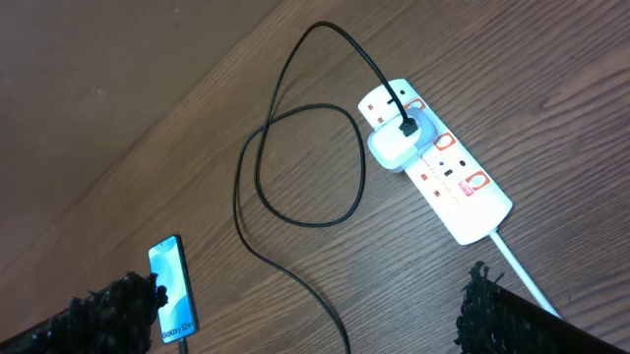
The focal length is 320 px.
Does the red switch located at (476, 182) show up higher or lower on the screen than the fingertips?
In the image, the red switch located at (476, 182) appears higher than the fingertips.
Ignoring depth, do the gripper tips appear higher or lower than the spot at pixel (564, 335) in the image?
The gripper tips are higher in the image.
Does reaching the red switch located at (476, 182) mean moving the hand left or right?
Right, as far as I can tell.
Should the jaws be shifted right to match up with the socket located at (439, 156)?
yes
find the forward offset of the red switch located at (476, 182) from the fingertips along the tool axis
Close to 22.3 cm.
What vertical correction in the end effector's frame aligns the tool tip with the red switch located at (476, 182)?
The gripper should go 7.0 cm down.
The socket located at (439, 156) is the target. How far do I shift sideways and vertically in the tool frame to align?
Go 13.6 cm right and 5.4 cm down.
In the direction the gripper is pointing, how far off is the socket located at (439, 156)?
I'd say 25.2 cm.
